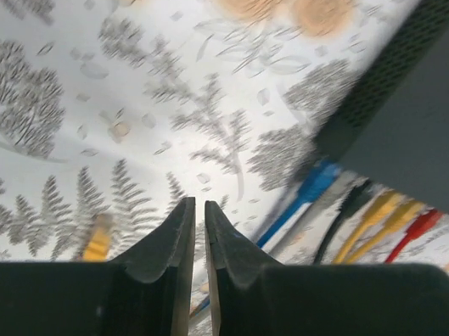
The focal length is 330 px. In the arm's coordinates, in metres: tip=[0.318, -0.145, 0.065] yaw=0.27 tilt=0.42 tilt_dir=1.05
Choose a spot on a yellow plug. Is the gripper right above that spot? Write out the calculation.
Yellow plug: at (384, 204)
Going straight down, the gripper lands at: (175, 155)
Offset right in the picture ~ 0.151 m
Offset up in the picture ~ -0.059 m
Picture right, in the arm's axes = (cos(yaw), sin(yaw)) = (cos(0.27), sin(0.27)) = (0.964, 0.267)
Picture up, in the arm's axes = (-sin(yaw), cos(yaw)) = (-0.267, 0.964)
Move = offset right * picture right + offset up * picture up = 0.151 * (0.964, 0.267) + (-0.059) * (-0.267, 0.964) = (0.161, -0.017) m
New position = tip + move = (0.318, -0.145) + (0.161, -0.017) = (0.479, -0.162) m
Distance to move = sqrt(0.161**2 + (-0.017)**2) = 0.162 m
Lined up (within 0.02 m)? 0.162 >= 0.02, so no
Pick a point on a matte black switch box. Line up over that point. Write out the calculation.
Matte black switch box: at (404, 129)
Going straight down, the gripper lands at: (175, 155)
Offset right in the picture ~ 0.125 m
Offset up in the picture ~ 0.012 m
Picture right, in the arm's axes = (cos(yaw), sin(yaw)) = (cos(0.27), sin(0.27)) = (0.964, 0.267)
Picture up, in the arm's axes = (-sin(yaw), cos(yaw)) = (-0.267, 0.964)
Move = offset right * picture right + offset up * picture up = 0.125 * (0.964, 0.267) + 0.012 * (-0.267, 0.964) = (0.117, 0.045) m
New position = tip + move = (0.318, -0.145) + (0.117, 0.045) = (0.435, -0.100) m
Distance to move = sqrt(0.117**2 + 0.045**2) = 0.125 m
Already lined up (within 0.02 m)? 0.125 >= 0.02, so no
